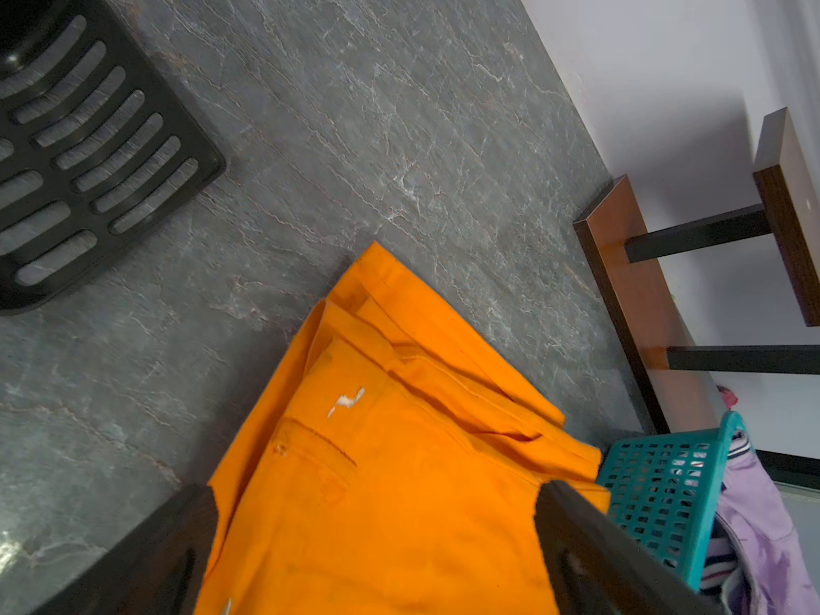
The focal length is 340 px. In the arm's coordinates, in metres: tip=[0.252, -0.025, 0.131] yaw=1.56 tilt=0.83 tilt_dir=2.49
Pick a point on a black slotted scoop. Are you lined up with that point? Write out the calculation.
Black slotted scoop: pixel (43, 148)
Spot straight below the gripper: (257, 433)
Error right in the image ~ -0.100 m
Error up in the image ~ 0.127 m
Image right, in the arm's axes = (cos(yaw), sin(yaw)) = (cos(1.56), sin(1.56)) = (0.011, 1.000)
Image up, in the arm's axes = (-sin(yaw), cos(yaw)) = (-1.000, 0.011)
Move = error right * image right + error up * image up = -0.100 * (0.011, 1.000) + 0.127 * (-1.000, 0.011) = (-0.128, -0.099) m
Goal = tip + move = (0.252, -0.025) + (-0.128, -0.099) = (0.124, -0.124) m
Length of the move = sqrt((-0.128)**2 + (-0.099)**2) = 0.162 m
Lined up (within 0.02 m)? 0.162 >= 0.02, so no
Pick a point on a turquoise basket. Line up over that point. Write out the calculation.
Turquoise basket: pixel (661, 475)
Spot straight below the gripper: (257, 433)
Error right in the image ~ 0.343 m
Error up in the image ~ -0.058 m
Image right, in the arm's axes = (cos(yaw), sin(yaw)) = (cos(1.56), sin(1.56)) = (0.011, 1.000)
Image up, in the arm's axes = (-sin(yaw), cos(yaw)) = (-1.000, 0.011)
Move = error right * image right + error up * image up = 0.343 * (0.011, 1.000) + (-0.058) * (-1.000, 0.011) = (0.062, 0.342) m
Goal = tip + move = (0.252, -0.025) + (0.062, 0.342) = (0.314, 0.317) m
Length of the move = sqrt(0.062**2 + 0.342**2) = 0.348 m
Lined up to begin with (within 0.02 m)? 0.348 >= 0.02, so no
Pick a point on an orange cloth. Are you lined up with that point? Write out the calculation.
Orange cloth: pixel (394, 453)
Spot straight below the gripper: (257, 433)
Error right in the image ~ 0.086 m
Error up in the image ~ -0.019 m
Image right, in the arm's axes = (cos(yaw), sin(yaw)) = (cos(1.56), sin(1.56)) = (0.011, 1.000)
Image up, in the arm's axes = (-sin(yaw), cos(yaw)) = (-1.000, 0.011)
Move = error right * image right + error up * image up = 0.086 * (0.011, 1.000) + (-0.019) * (-1.000, 0.011) = (0.020, 0.086) m
Goal = tip + move = (0.252, -0.025) + (0.020, 0.086) = (0.272, 0.061) m
Length of the move = sqrt(0.020**2 + 0.086**2) = 0.088 m
Lined up (within 0.02 m)? 0.088 >= 0.02, so no
